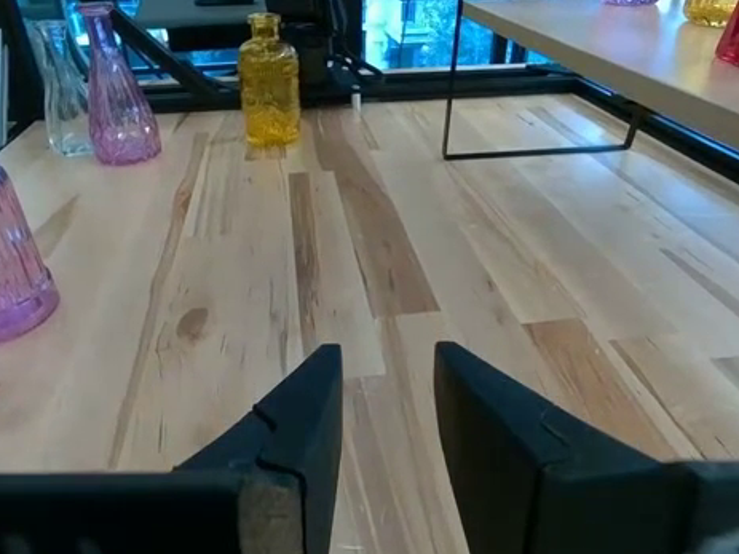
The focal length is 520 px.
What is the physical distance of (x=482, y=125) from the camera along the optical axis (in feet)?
2.053

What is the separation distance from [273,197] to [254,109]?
5.72 inches

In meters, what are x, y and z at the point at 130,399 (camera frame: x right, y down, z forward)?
(-0.125, 0.064, 0.262)

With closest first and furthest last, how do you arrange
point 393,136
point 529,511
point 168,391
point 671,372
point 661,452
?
point 529,511
point 661,452
point 168,391
point 671,372
point 393,136

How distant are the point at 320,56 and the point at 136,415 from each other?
1.784ft

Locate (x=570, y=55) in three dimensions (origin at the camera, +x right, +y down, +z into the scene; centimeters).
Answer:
(11.0, -12.2, 29.0)

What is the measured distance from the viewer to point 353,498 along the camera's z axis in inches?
8.67

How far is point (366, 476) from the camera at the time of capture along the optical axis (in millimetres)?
230

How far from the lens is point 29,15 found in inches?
22.56

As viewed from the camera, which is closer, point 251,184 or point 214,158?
point 251,184

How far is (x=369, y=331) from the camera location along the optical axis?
12.31 inches

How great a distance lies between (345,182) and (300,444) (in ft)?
1.441

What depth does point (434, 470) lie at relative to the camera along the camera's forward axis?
0.766 feet

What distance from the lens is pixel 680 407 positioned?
0.267 m

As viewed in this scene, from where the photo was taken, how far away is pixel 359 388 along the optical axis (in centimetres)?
27.3

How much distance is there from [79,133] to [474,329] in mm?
482

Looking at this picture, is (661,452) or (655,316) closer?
(661,452)

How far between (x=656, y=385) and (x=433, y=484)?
13.8 cm

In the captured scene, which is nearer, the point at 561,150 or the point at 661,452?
the point at 661,452

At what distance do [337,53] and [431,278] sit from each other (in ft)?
1.506

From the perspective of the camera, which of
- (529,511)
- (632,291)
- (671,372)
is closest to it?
(529,511)

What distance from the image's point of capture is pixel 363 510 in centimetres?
21.6

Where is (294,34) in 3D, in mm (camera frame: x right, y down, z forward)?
(-95, -305, 643)
